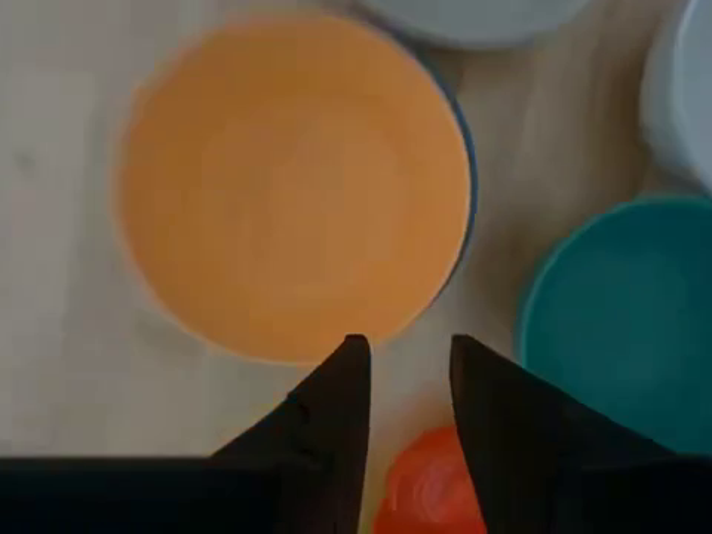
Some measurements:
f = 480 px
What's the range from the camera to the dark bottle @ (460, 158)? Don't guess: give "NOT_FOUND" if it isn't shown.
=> NOT_FOUND
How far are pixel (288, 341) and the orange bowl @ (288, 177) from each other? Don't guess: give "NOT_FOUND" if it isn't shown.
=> Around 10.0 centimetres
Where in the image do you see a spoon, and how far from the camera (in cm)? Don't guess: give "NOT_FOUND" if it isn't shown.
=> NOT_FOUND
